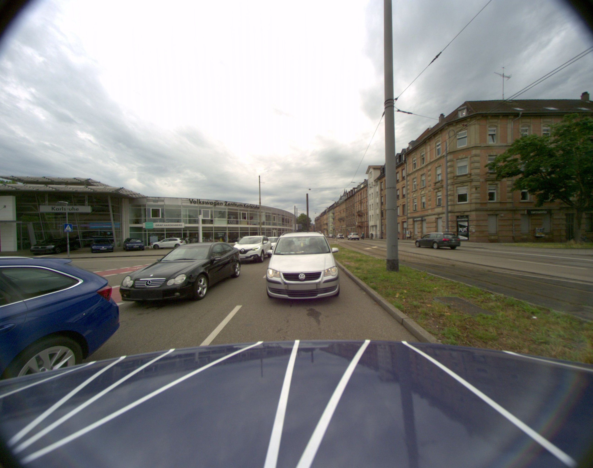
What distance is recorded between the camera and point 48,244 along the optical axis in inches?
869

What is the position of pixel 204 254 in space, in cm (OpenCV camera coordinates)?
(-294, 57, 657)

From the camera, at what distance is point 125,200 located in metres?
28.4

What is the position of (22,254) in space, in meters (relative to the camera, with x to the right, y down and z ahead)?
(-29.04, 1.95, 22.02)

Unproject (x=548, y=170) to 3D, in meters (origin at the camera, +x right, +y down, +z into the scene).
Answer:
(21.55, -5.65, 17.87)

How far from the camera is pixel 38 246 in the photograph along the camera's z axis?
21.1 m

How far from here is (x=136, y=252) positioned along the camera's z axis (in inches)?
944

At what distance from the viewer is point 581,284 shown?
6.26 metres

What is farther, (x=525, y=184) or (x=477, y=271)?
(x=525, y=184)

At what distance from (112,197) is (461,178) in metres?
46.4

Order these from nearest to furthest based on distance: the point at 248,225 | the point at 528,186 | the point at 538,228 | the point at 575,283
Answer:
the point at 575,283 → the point at 528,186 → the point at 538,228 → the point at 248,225

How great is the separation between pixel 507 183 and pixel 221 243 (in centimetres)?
3931

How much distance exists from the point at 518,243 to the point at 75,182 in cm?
5647

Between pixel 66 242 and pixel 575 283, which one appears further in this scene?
pixel 66 242

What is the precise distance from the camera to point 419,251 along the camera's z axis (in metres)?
17.5

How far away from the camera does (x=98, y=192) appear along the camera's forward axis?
24.4 m

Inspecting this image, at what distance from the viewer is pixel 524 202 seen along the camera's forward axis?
2521cm

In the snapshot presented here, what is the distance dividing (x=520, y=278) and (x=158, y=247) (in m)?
32.5

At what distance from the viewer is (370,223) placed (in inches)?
2165

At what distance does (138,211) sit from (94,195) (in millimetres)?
5375

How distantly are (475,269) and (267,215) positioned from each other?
136 ft

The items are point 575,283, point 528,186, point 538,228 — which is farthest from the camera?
point 538,228
